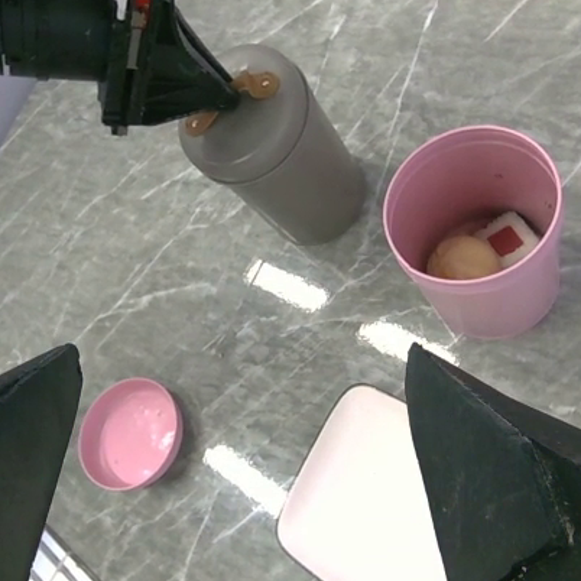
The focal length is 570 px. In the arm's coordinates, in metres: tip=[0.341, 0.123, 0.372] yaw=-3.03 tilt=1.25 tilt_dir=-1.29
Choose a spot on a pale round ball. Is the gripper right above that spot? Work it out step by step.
Pale round ball: pixel (454, 256)
Going straight down, the gripper lands at: (453, 447)
Error right in the image: about 0.023 m
Error up in the image: about 0.139 m
Image right, in the arm's axes = (cos(yaw), sin(yaw)) = (cos(-3.03), sin(-3.03)) = (-0.994, -0.111)
Image up, in the arm's axes = (-sin(yaw), cos(yaw)) = (0.111, -0.994)
Move = error right * image right + error up * image up = 0.023 * (-0.994, -0.111) + 0.139 * (0.111, -0.994) = (-0.007, -0.141) m
New position = tip + move = (0.341, 0.123) + (-0.007, -0.141) = (0.334, -0.018) m
Distance to move = sqrt((-0.007)^2 + (-0.141)^2) = 0.141 m
Lined up (within 0.02 m)? 0.141 >= 0.02, so no
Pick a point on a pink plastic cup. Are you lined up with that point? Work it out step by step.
Pink plastic cup: pixel (495, 307)
Going straight down, the gripper lands at: (453, 447)
Error right in the image: about 0.049 m
Error up in the image: about 0.084 m
Image right, in the arm's axes = (cos(yaw), sin(yaw)) = (cos(-3.03), sin(-3.03)) = (-0.994, -0.111)
Image up, in the arm's axes = (-sin(yaw), cos(yaw)) = (0.111, -0.994)
Move = error right * image right + error up * image up = 0.049 * (-0.994, -0.111) + 0.084 * (0.111, -0.994) = (-0.039, -0.089) m
New position = tip + move = (0.341, 0.123) + (-0.039, -0.089) = (0.302, 0.034) m
Distance to move = sqrt((-0.039)^2 + (-0.089)^2) = 0.097 m
Lined up (within 0.02 m)? 0.097 >= 0.02, so no
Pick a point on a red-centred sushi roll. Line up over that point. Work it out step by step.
Red-centred sushi roll: pixel (505, 239)
Going straight down, the gripper lands at: (453, 447)
Error right in the image: about 0.060 m
Error up in the image: about 0.156 m
Image right, in the arm's axes = (cos(yaw), sin(yaw)) = (cos(-3.03), sin(-3.03)) = (-0.994, -0.111)
Image up, in the arm's axes = (-sin(yaw), cos(yaw)) = (0.111, -0.994)
Move = error right * image right + error up * image up = 0.060 * (-0.994, -0.111) + 0.156 * (0.111, -0.994) = (-0.042, -0.162) m
New position = tip + move = (0.341, 0.123) + (-0.042, -0.162) = (0.299, -0.039) m
Distance to move = sqrt((-0.042)^2 + (-0.162)^2) = 0.167 m
Lined up before moving (within 0.02 m)? 0.167 >= 0.02, so no
